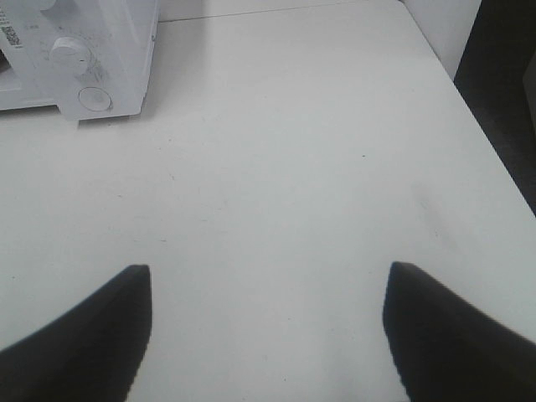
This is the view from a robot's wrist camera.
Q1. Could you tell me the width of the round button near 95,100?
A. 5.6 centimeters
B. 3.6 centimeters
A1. B.

